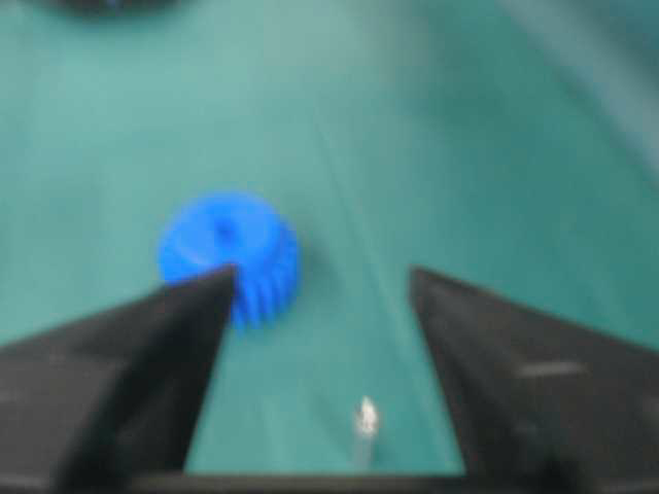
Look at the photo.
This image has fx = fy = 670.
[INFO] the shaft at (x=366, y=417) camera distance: 12.4 inches.
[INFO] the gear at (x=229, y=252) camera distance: 14.0 inches.
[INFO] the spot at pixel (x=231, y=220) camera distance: 14.7 inches.
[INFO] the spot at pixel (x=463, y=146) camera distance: 19.1 inches.
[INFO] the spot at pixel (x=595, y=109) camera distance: 20.3 inches.
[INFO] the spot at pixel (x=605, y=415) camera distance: 3.3 inches.
